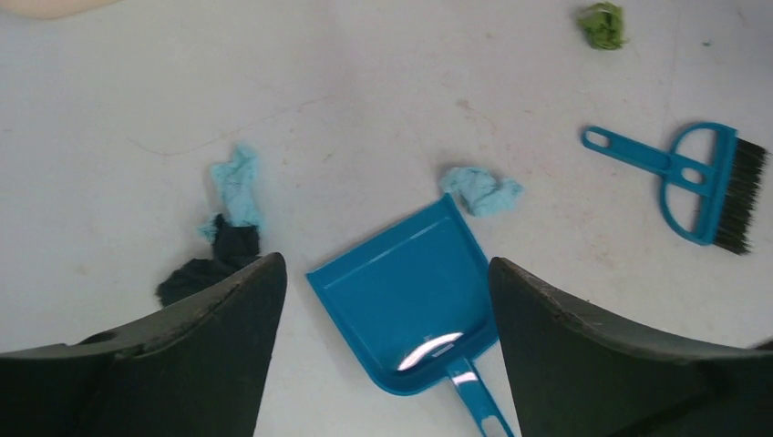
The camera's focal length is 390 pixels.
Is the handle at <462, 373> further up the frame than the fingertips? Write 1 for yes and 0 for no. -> 0.
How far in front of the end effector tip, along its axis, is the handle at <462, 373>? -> Only counting the approach direction, the handle at <462, 373> is forward of the fingertip plane by 1.1 centimeters.
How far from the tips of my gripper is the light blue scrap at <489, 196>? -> The light blue scrap at <489, 196> sits 16.7 centimeters from the gripper's fingertips.
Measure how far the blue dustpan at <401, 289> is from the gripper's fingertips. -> From the fingertips, the distance to the blue dustpan at <401, 289> comes to 15.8 centimeters.
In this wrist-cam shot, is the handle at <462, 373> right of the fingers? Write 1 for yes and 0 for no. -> 1
